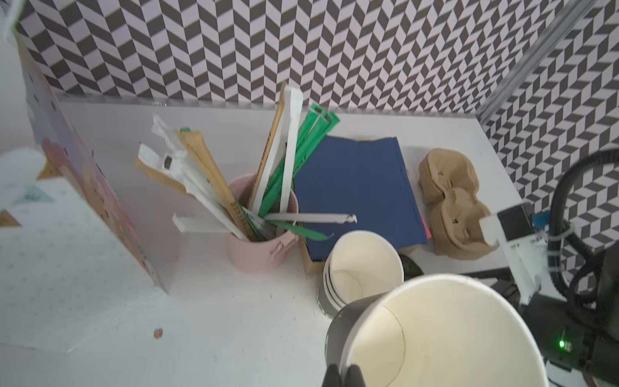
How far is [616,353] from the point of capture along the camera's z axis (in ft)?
0.57

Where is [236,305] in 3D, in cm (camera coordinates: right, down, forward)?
(-10.2, 15.2, 36.6)

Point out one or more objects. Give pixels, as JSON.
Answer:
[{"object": "dark paper cup", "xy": [443, 359]}]

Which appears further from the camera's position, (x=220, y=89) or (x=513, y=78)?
(x=513, y=78)

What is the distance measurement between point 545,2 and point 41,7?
86.2cm

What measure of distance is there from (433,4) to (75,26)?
573 mm

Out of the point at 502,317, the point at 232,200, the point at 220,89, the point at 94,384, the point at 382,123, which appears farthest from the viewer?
the point at 382,123

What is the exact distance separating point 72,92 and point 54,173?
448mm

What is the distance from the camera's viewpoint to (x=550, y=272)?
9.12 inches

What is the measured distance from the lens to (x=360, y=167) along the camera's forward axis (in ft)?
1.53

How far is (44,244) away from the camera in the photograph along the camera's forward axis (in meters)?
0.18

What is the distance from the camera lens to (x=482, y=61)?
63.6 centimetres

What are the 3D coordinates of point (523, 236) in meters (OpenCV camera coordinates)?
(0.216, 0.041, 0.242)

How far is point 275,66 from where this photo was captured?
1.757ft

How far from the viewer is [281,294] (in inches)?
15.20

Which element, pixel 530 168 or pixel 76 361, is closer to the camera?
pixel 76 361

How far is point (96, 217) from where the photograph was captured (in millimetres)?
194

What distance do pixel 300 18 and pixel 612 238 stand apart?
0.75 meters
